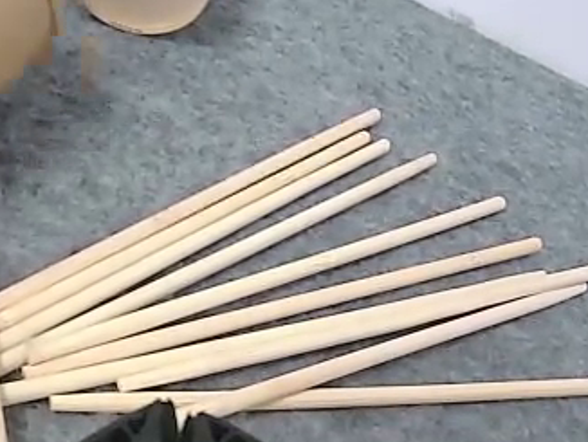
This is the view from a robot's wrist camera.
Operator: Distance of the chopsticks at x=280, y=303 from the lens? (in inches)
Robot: 9.0
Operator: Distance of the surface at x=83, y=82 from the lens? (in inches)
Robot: 10.7
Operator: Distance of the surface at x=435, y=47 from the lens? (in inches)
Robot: 14.0
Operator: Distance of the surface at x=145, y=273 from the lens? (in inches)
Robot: 8.6
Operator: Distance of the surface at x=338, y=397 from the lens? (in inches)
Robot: 8.6
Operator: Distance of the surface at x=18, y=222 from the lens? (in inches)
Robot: 8.8
